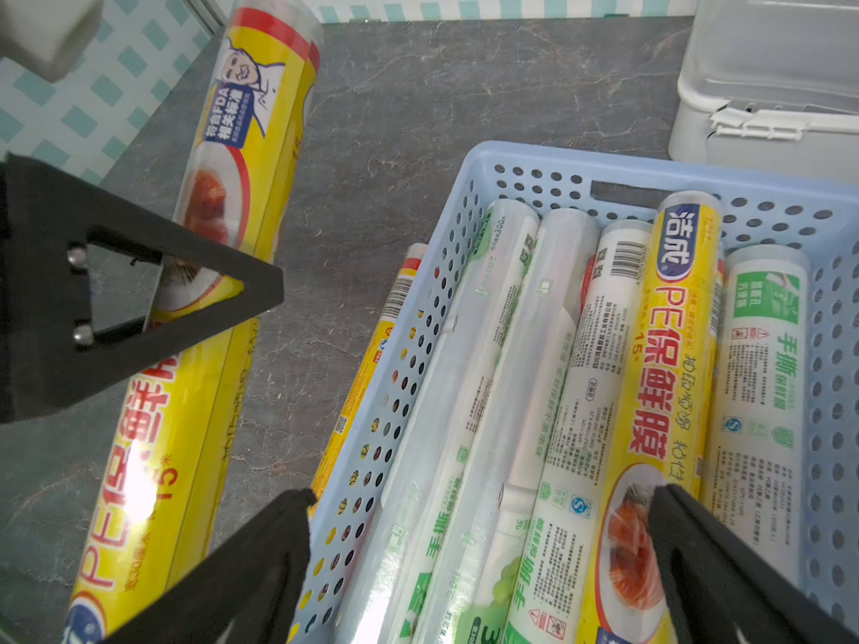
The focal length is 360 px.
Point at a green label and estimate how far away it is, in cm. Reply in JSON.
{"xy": [765, 298], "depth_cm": 22.7}
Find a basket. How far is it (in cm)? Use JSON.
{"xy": [830, 220], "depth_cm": 22.0}
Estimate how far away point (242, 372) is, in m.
0.16
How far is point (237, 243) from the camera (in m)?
0.15
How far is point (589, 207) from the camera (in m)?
0.28
